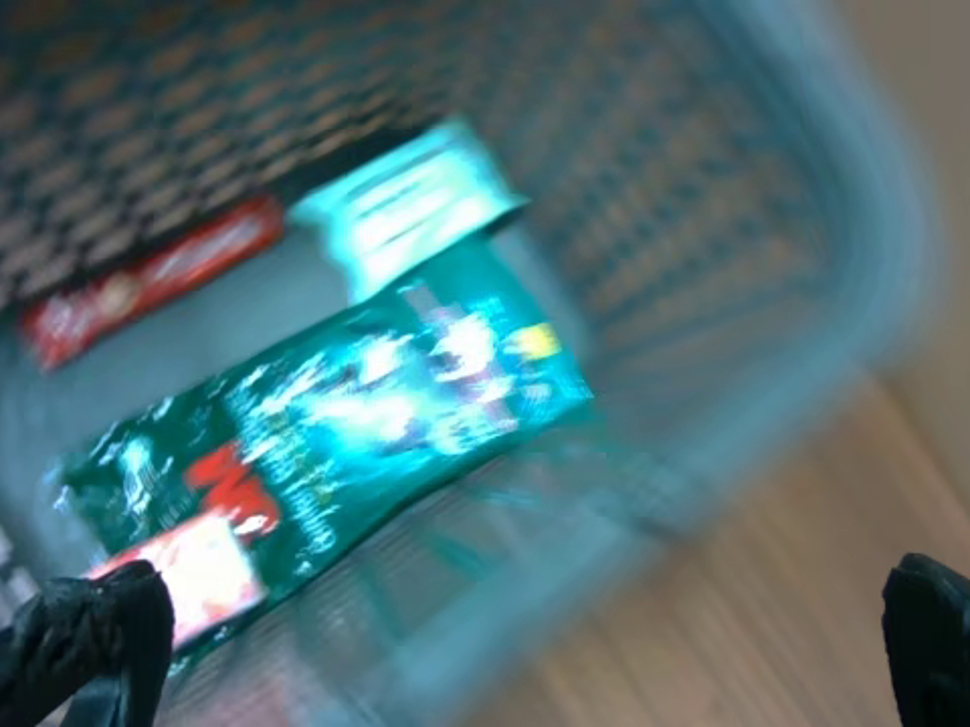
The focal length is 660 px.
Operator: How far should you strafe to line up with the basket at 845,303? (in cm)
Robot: right: 11.1 cm
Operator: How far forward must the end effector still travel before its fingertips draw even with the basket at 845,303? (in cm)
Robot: around 15.4 cm
